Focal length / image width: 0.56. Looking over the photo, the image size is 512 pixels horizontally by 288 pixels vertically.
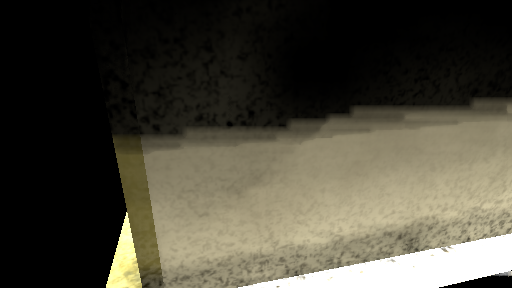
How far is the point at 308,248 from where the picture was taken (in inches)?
62.25

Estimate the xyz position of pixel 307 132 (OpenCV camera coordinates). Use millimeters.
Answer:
(231, -52, 1302)

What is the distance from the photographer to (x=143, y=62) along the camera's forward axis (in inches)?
40.67

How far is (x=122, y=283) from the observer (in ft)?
5.202

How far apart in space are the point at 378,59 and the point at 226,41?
25.97 inches

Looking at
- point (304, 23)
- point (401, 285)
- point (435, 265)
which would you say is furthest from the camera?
point (435, 265)

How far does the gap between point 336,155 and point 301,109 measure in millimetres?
310

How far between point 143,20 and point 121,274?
1385 mm

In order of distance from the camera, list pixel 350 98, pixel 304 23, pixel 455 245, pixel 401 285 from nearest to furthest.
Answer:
pixel 304 23
pixel 350 98
pixel 401 285
pixel 455 245

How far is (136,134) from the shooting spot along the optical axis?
1.125 meters

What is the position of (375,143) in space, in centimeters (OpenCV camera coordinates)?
(58.4, -0.2, 141.6)

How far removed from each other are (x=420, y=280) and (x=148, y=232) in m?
1.482

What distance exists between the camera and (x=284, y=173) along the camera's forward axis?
53.42 inches

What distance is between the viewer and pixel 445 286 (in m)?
1.591

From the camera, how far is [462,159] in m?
1.600

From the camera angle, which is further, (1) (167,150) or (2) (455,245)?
(2) (455,245)

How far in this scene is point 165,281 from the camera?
1434mm

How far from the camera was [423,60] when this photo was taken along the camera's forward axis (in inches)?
51.24

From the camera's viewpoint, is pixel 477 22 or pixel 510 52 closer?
pixel 477 22

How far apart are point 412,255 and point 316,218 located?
77.1 centimetres

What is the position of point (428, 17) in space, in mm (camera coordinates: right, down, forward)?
(730, -535, 1227)

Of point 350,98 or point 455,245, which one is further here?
point 455,245

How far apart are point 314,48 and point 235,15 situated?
33.9 centimetres
